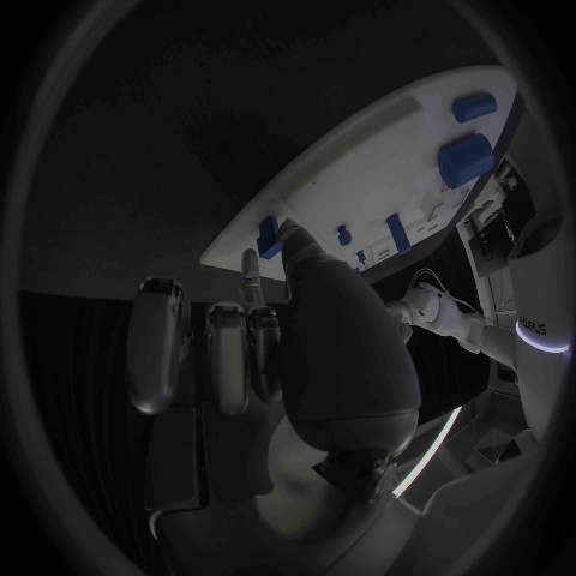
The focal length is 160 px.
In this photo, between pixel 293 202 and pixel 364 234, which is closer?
pixel 293 202

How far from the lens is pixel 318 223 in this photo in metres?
0.137

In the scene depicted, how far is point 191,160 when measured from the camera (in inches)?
3.03

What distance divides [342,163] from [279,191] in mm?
48

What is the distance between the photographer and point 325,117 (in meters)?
0.075

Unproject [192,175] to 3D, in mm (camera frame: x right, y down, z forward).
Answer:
(-60, -58, 86)

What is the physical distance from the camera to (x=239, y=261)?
0.186 m

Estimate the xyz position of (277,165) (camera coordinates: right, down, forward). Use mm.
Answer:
(-4, -68, 100)

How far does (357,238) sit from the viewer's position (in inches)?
7.39

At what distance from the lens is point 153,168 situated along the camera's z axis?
0.069 metres

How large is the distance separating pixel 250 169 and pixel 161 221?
0.080 metres

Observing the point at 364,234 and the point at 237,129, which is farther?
the point at 364,234

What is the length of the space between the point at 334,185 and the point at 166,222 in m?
0.133

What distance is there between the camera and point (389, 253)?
322 mm

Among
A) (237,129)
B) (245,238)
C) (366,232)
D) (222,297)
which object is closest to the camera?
(237,129)

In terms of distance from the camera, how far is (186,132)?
0.205ft

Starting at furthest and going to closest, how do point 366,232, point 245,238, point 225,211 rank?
point 366,232 > point 245,238 > point 225,211

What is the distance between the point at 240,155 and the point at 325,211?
75 millimetres

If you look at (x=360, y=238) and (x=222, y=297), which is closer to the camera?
(x=360, y=238)

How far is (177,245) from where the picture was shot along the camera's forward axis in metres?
0.136

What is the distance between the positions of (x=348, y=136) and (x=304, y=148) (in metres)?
0.030

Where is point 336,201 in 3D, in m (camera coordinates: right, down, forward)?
(0.041, -0.054, 0.116)

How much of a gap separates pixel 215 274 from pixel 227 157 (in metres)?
0.146
